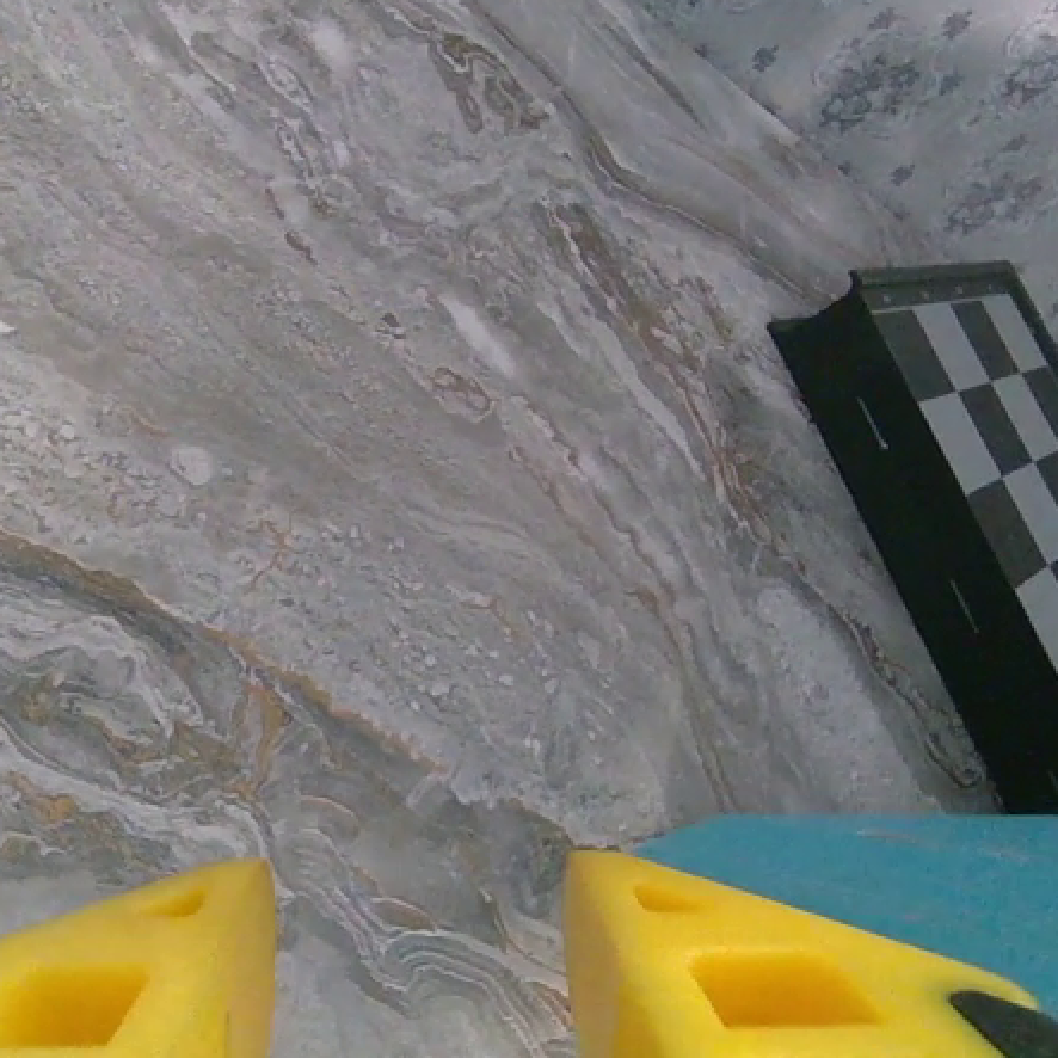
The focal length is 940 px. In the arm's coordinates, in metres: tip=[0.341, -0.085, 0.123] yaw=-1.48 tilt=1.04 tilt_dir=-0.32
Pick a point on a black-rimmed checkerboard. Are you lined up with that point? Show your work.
Black-rimmed checkerboard: at (1011, 505)
Where the gripper would land, going straight down: (91, 958)
Error right in the image ≈ 0.333 m
Error up in the image ≈ 0.177 m
Image right, in the arm's axes = (cos(yaw), sin(yaw)) = (cos(-1.48), sin(-1.48)) = (0.091, -0.996)
Image up, in the arm's axes = (-sin(yaw), cos(yaw)) = (0.996, 0.091)
Move = error right × image right + error up × image up = 0.333 × (0.091, -0.996) + 0.177 × (0.996, 0.091) = (0.207, -0.316) m
New position = tip + move = (0.341, -0.085) + (0.207, -0.316) = (0.548, -0.401) m
Length of the move = √(0.207² + (-0.316)²) = 0.378 m
Lined up (within 0.02 m)? 0.378 ≥ 0.02, so no
